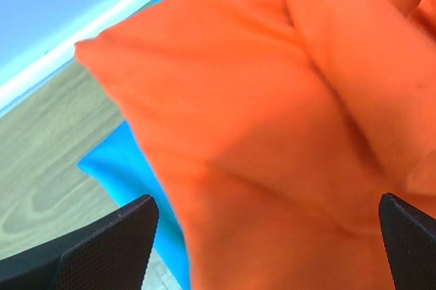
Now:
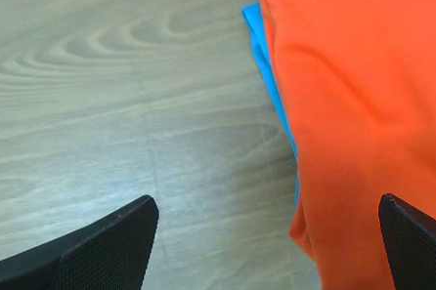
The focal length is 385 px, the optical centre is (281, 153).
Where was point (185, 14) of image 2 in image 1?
[43, 192]
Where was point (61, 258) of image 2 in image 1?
on the gripper
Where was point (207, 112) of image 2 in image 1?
hidden
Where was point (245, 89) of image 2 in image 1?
hidden
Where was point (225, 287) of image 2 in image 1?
out of view
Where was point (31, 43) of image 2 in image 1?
out of view
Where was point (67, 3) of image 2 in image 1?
out of view
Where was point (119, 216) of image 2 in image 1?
on the gripper
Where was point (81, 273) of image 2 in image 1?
on the gripper
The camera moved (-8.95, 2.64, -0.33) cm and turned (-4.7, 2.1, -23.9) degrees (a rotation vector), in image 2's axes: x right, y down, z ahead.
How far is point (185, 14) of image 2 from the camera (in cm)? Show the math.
Match in image 1: (43, 192)
Lens distortion: small
Corrected for the turn = (43, 192) rotated by (4.7, -2.1, 23.9) degrees = (33, 56)
Disparity in x = 33 - 185 = -152 px
Pixels from centre = 33 - 281 = -248 px
Depth = (focal length * move right - pixels from centre * move ahead) / disparity = (385 * (-8.95) - (-248) * (-0.33)) / (-152) = (-3445.75 - 81.84) / (-152) = -3527.59 / (-152) = 23.2 cm
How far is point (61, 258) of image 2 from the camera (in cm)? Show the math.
Match in image 1: it moves with the camera, so can't triangulate
Depth by eye ≈ 8.6 cm
